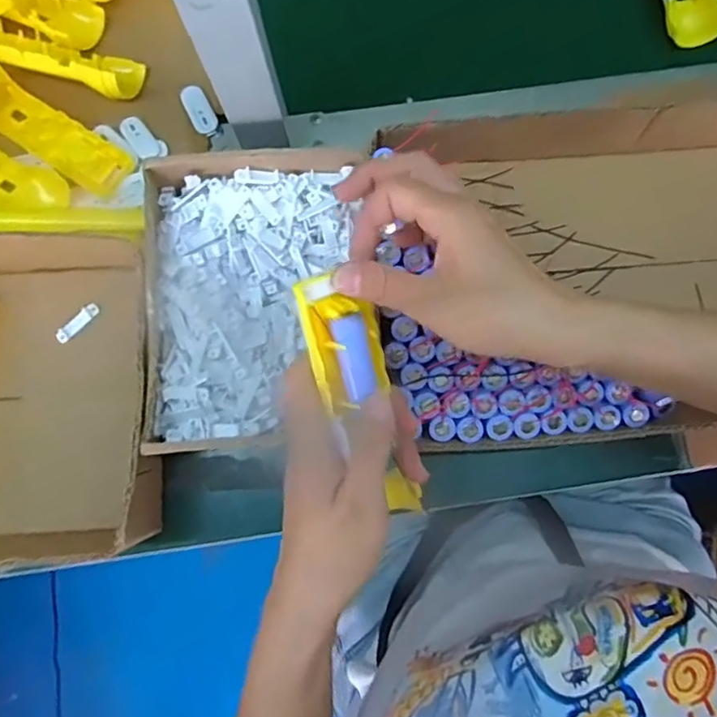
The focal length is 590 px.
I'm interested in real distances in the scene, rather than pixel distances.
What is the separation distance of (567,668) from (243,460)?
27.4 centimetres

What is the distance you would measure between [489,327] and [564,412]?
0.456 ft

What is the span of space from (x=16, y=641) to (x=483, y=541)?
1.050m

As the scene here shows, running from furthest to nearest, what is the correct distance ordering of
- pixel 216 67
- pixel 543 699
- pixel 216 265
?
pixel 216 265, pixel 216 67, pixel 543 699

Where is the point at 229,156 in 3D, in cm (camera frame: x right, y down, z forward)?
(-9.7, -15.5, 43.8)

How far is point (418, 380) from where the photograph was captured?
1.340ft

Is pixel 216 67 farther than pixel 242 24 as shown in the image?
Yes

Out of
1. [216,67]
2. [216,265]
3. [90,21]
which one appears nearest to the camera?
[216,67]

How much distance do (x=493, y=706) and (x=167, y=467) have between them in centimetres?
28.0

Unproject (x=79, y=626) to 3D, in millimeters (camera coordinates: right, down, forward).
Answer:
(-447, 424, 1028)

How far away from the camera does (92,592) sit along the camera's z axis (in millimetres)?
1032

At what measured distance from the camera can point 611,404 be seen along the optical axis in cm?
40.8

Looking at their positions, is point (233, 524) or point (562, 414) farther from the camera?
point (233, 524)

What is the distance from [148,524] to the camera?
0.430 m

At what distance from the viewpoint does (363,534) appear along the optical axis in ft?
1.016

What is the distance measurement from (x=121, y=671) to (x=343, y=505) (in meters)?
0.943

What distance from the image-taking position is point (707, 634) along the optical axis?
0.895 ft

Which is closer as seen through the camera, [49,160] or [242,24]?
[242,24]

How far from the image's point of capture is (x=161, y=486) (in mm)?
461

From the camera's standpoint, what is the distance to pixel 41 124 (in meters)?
0.480

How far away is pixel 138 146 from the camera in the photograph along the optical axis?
0.491 metres

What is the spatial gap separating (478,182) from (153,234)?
10.30 inches

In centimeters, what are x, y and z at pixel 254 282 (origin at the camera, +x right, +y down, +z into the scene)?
(-8.1, -6.3, 46.7)
